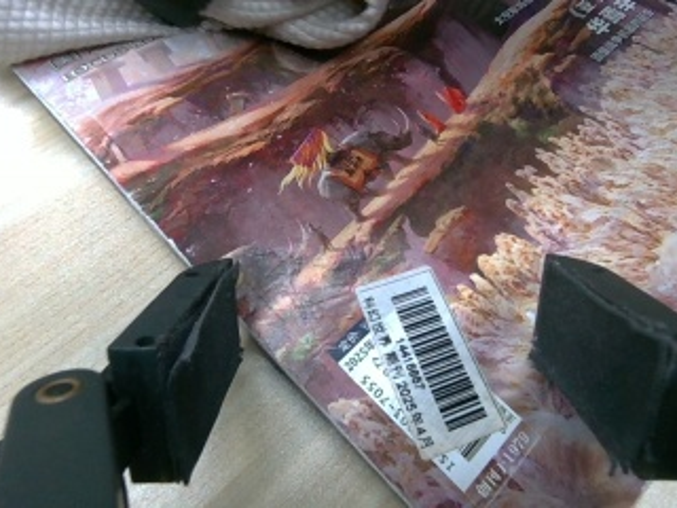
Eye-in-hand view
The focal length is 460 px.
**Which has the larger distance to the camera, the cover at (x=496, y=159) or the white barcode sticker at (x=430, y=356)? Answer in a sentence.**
Measured from the camera, the farther of the cover at (x=496, y=159) and the white barcode sticker at (x=430, y=356) is the cover.

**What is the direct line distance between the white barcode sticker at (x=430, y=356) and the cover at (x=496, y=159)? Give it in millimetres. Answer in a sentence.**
The cover at (x=496, y=159) lies at a distance from the white barcode sticker at (x=430, y=356) of about 62 mm.

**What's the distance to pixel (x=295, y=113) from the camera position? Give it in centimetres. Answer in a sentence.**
Relative to the camera, pixel (x=295, y=113) sits at a depth of 13.8 cm.

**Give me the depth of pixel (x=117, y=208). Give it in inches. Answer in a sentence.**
Pixel (x=117, y=208) lies at roughly 5.0 in from the camera.

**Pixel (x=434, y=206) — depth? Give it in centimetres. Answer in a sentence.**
The estimated depth of pixel (x=434, y=206) from the camera is 12.4 cm.

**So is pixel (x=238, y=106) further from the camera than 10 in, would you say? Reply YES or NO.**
NO.

